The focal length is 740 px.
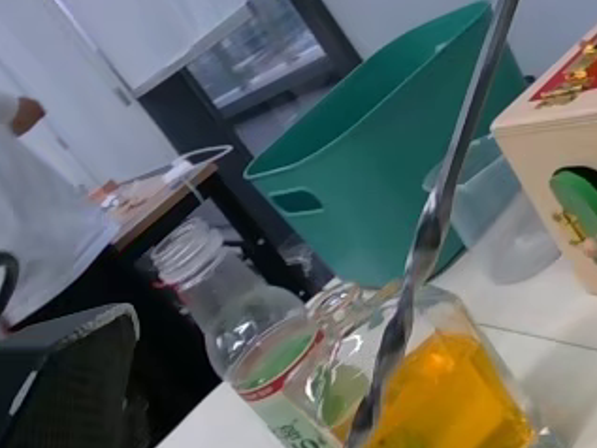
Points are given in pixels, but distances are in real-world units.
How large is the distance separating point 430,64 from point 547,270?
0.185 metres

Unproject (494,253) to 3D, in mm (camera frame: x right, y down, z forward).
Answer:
(143, 22, 536)

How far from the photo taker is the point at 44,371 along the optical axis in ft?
0.232

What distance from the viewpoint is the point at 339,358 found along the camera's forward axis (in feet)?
1.174

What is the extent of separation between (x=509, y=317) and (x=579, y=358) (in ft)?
0.277

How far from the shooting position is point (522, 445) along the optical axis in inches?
14.05

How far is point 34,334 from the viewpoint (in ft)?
0.271

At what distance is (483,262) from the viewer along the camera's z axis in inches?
21.78

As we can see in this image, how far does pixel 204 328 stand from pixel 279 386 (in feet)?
0.172

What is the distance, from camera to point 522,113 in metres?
0.422

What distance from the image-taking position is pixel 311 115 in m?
0.715

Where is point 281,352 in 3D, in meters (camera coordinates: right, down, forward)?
(-0.009, 0.071, 0.400)

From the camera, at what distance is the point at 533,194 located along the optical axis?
0.445m

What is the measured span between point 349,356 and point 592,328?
0.173 m

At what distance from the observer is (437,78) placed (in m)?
0.595

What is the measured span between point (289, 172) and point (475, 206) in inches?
6.38

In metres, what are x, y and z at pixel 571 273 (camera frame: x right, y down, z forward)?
(0.188, 0.035, 0.503)
